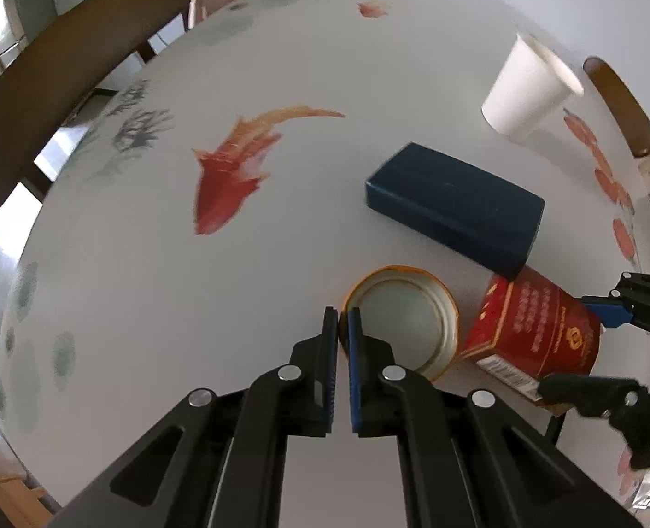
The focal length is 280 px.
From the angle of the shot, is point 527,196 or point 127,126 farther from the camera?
point 127,126

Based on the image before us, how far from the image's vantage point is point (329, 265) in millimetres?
147

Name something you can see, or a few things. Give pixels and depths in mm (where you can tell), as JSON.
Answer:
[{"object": "round table", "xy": [157, 287], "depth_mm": 133}, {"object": "dark blue box", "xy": [454, 207], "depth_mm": 132}, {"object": "tan tape ring", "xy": [406, 319]}]

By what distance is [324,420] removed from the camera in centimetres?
7.0

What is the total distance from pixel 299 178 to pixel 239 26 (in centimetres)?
22.8

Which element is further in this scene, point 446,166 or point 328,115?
point 328,115

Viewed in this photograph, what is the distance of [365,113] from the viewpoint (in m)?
0.185

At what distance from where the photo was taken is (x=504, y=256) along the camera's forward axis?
0.402ft

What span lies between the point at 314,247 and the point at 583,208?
0.270 meters

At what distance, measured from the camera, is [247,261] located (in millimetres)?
143

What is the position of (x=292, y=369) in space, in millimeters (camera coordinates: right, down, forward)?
(-10, 32, 83)

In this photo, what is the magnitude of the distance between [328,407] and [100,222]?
17.3cm

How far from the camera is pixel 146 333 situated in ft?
0.410

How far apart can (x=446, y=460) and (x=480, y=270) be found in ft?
0.428

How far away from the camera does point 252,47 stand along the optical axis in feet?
0.667

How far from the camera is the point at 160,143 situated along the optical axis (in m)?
0.161

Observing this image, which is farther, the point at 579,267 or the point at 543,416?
the point at 579,267

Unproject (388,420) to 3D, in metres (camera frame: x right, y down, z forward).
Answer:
(0.017, 0.044, 0.070)
